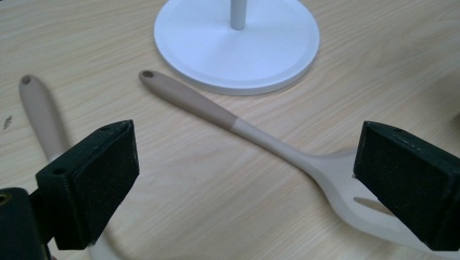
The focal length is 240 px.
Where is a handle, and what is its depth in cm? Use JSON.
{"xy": [166, 88], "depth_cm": 24.2}
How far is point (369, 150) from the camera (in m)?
0.09
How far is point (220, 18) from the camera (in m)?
0.31
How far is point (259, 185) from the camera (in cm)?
21.0
